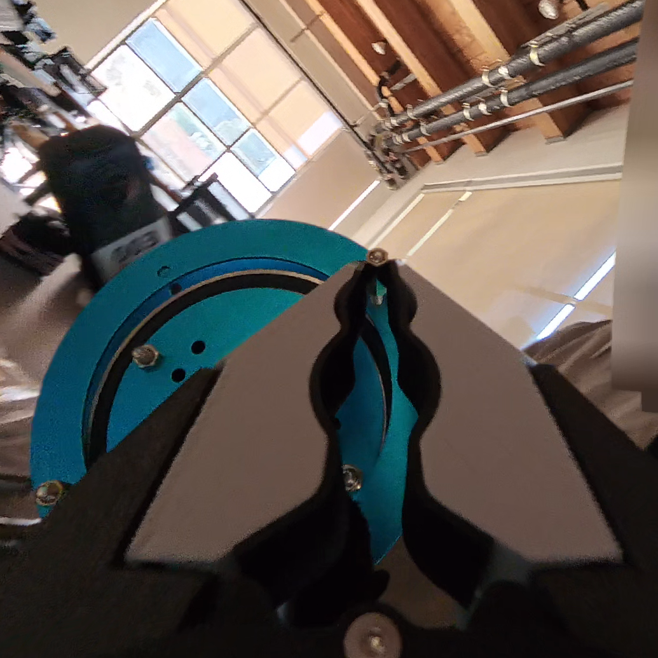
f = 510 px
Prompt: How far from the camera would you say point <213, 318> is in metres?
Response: Approx. 0.17 metres

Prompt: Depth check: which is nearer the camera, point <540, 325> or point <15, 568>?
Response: Point <15, 568>

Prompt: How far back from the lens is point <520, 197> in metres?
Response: Approx. 3.90 metres

